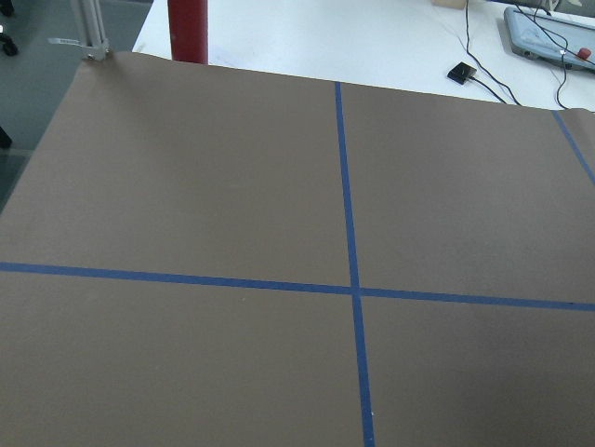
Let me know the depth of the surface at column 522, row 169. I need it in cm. 61.6
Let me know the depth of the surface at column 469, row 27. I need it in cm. 104.0
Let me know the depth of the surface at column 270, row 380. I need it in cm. 40.7
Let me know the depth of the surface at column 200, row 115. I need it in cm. 58.5
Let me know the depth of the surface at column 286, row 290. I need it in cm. 46.1
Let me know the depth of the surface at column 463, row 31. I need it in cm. 102.8
